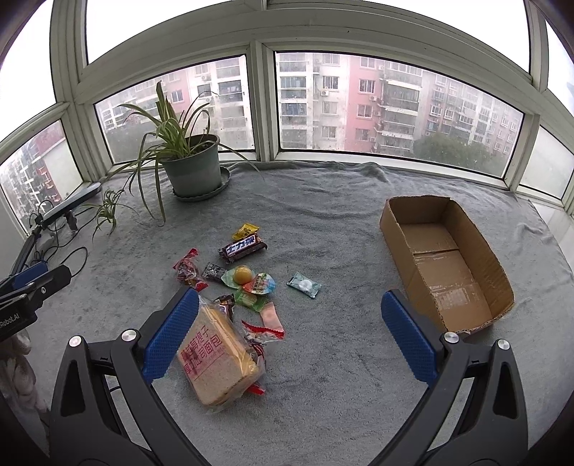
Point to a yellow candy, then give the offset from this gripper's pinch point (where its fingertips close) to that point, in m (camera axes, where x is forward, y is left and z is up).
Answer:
[246,231], offset (0.265, 0.076, 0.027)

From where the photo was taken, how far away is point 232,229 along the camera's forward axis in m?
0.410

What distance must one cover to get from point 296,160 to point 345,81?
0.837ft

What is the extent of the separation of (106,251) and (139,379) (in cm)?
48.8

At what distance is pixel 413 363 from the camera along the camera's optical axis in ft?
0.218

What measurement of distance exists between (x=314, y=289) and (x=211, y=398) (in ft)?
0.671

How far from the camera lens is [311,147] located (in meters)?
0.596

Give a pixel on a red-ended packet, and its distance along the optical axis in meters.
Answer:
(187,270), 0.304 meters

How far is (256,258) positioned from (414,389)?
1.021 feet

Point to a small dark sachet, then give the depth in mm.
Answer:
(214, 271), 330 mm

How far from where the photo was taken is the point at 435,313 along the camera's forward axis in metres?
0.206

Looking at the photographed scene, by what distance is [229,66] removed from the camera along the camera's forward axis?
0.447 m

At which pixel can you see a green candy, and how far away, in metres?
(248, 298), 0.298 metres

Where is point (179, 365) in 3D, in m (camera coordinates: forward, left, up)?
(0.222, 0.142, -0.182)

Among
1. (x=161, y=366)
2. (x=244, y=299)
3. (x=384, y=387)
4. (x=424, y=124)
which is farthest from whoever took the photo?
(x=424, y=124)

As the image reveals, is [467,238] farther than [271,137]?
No

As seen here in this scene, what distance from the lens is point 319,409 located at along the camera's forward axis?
185 millimetres

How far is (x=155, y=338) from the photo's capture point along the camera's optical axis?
64 mm

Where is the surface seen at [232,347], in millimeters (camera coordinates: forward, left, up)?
(191, 55, -120)

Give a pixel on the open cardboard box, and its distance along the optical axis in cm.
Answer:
(474, 232), 30.0 cm

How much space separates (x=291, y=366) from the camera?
0.752ft

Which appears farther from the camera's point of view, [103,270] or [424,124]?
[424,124]

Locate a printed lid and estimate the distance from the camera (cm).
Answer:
(260, 284), 29.9 cm
